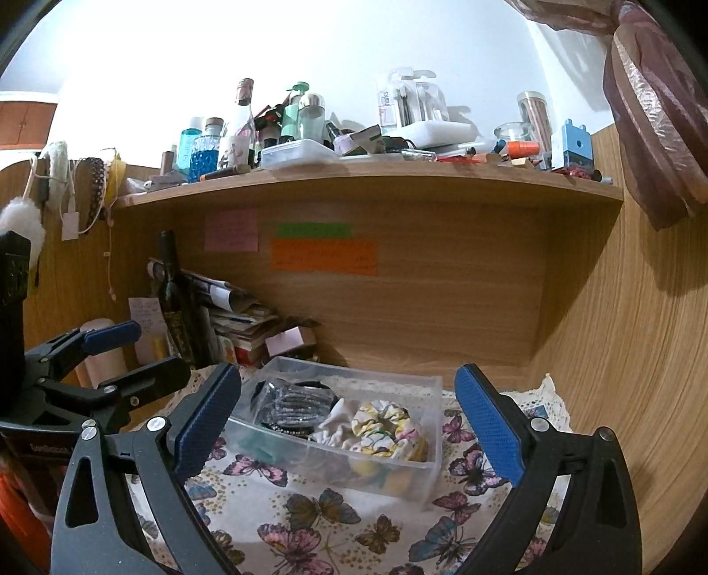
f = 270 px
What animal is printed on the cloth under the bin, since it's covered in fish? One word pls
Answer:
Butterflies
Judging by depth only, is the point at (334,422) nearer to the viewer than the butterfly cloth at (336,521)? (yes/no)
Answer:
no
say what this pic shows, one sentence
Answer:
A gripper with blue pads is in front of a clear plastic bin of scrunchies and other small items on a butterfly-print cloth, with a cluttered wooden shelf above.
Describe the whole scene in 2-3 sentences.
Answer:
It's a wooden nook with a curved shelf full of bottles, containers and other small items. Below it, a clear bin sits on a butterfly-patterned cloth, with a dark bottle and a stack of papers to the left. Colored paper notes are stuck to the back panel, and dark gripper fingers with blue pads come in from the bottom.
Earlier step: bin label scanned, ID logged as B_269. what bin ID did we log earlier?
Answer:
The logged bin ID was B_269.
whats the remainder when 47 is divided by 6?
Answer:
It's 5
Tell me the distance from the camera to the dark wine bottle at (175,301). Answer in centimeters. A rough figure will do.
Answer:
38 cm
